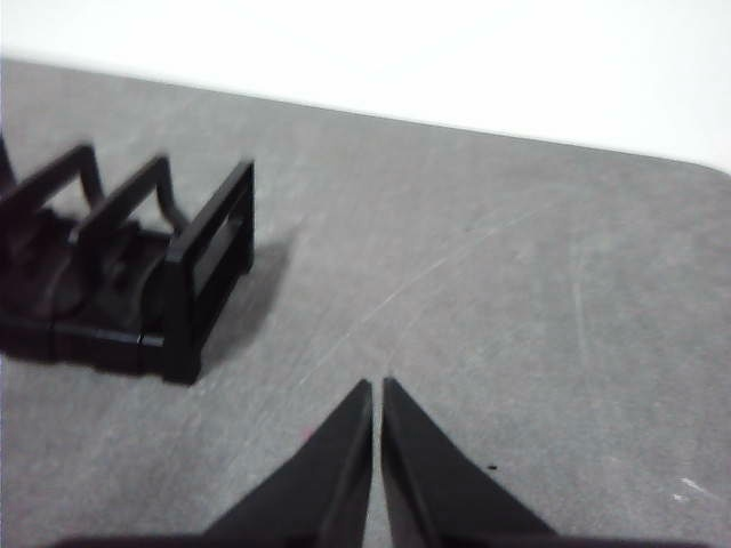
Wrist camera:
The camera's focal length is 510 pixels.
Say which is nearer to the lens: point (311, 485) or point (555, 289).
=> For point (311, 485) versus point (555, 289), closer to the camera is point (311, 485).
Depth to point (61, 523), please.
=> The picture puts point (61, 523) at a depth of 20.5cm.
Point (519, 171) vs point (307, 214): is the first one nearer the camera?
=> no
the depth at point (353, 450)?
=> The distance between the lens and point (353, 450) is 8.7cm.
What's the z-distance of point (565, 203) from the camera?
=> The distance between the camera and point (565, 203) comes out to 53.2cm.
